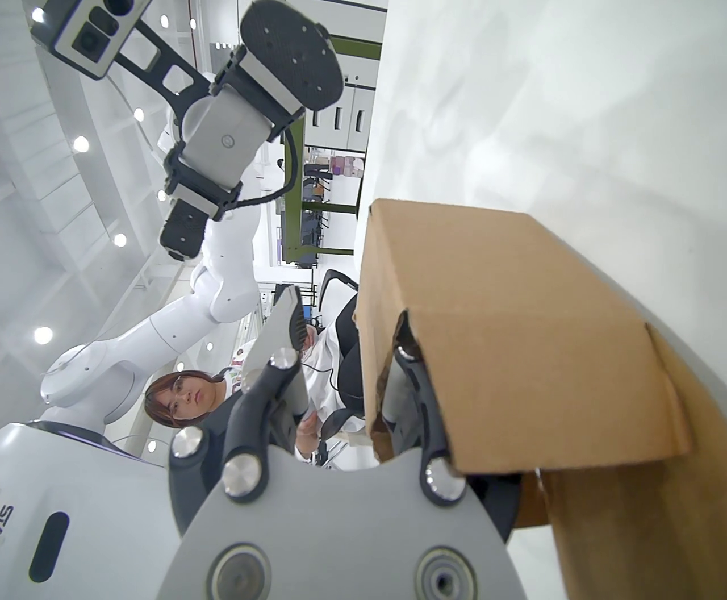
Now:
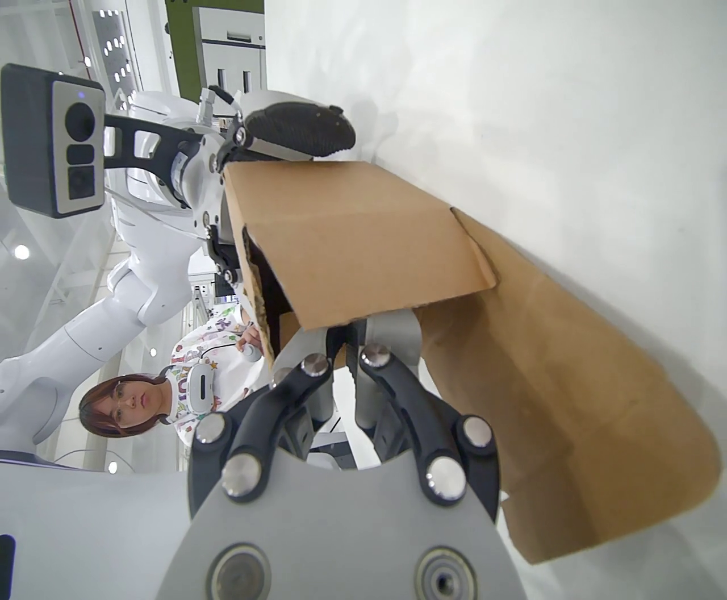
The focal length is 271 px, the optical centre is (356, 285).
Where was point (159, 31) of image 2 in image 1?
hidden
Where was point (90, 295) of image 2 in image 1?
[168, 286]
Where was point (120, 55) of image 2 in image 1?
hidden
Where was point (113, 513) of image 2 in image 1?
[159, 514]
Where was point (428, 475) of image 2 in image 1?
on the gripper
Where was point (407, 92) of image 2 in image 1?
[579, 170]
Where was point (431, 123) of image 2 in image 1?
[614, 211]
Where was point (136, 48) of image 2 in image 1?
hidden
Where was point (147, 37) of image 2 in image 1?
hidden
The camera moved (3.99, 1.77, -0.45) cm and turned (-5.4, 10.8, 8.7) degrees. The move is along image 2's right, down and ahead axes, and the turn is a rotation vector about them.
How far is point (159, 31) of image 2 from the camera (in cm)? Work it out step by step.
Same point in image 1: hidden, so can't triangulate
Depth ≈ 434.5 cm
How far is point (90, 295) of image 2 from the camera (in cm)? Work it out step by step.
Same point in image 1: (168, 286)
Lens distortion: too large to triangulate
Depth ≈ 472.5 cm
